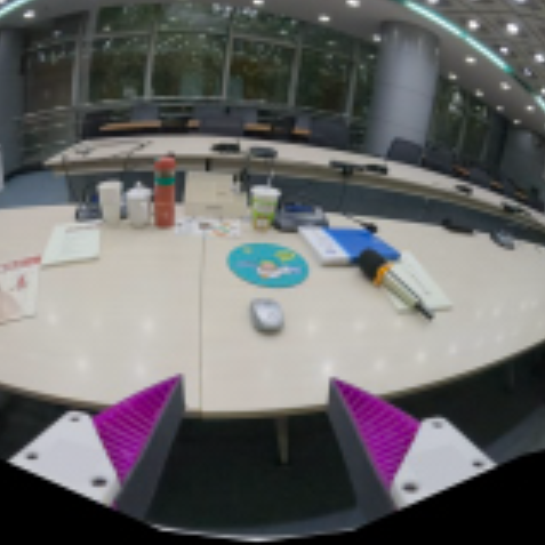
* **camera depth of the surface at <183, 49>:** 402 centimetres
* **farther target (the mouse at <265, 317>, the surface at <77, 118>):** the surface at <77, 118>
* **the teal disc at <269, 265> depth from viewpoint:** 81 centimetres
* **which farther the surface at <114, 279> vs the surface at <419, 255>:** the surface at <419, 255>
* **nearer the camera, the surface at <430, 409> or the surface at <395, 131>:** the surface at <430, 409>
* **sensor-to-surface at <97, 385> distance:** 41 centimetres
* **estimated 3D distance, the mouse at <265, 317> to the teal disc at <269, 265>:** 24 centimetres
